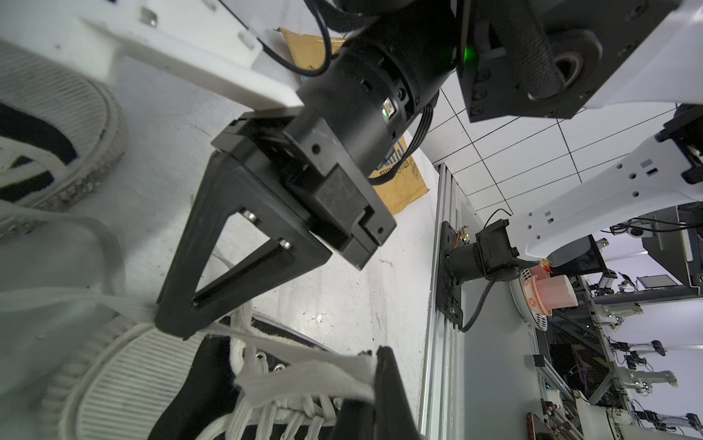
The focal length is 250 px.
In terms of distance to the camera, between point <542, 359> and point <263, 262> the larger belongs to point <542, 359>.
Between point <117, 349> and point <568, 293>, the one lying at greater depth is point <568, 293>.
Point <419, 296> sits 0.389 m from the camera.
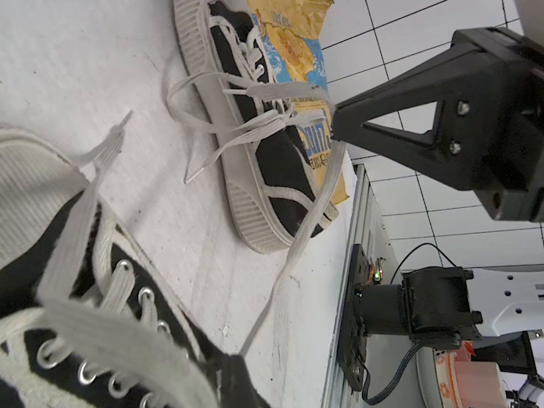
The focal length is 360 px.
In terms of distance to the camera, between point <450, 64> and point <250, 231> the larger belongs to point <250, 231>.
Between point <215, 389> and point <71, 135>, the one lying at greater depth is point <71, 135>.
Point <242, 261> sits 0.322 m from the camera.
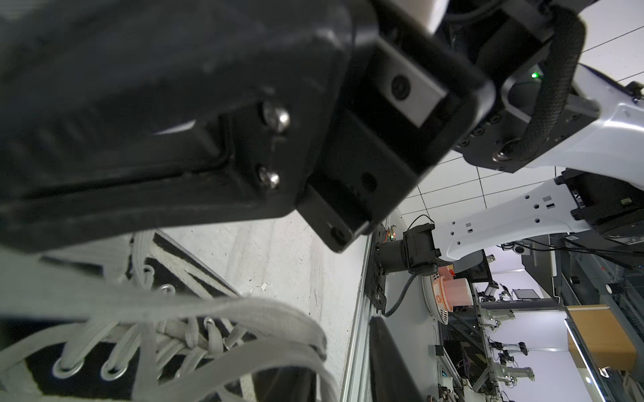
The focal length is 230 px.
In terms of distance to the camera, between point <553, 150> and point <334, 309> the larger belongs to point <334, 309>.
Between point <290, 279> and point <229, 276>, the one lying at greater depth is point <290, 279>.
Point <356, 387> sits 0.331 m from the camera.
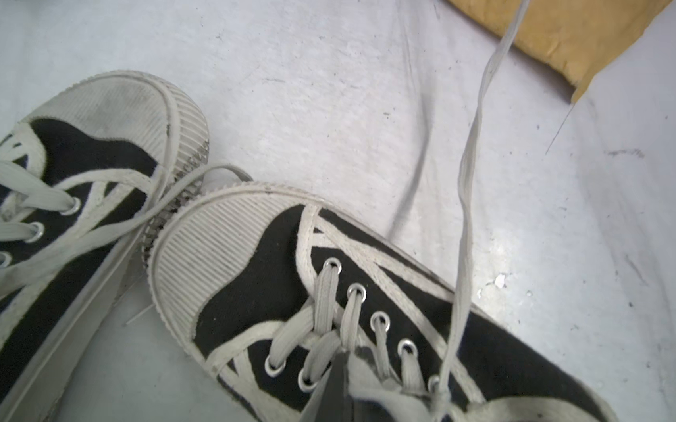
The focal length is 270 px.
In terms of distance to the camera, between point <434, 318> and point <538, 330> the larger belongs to point <538, 330>.
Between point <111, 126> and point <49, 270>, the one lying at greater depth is point <111, 126>.
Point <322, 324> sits 0.107 m from the camera.
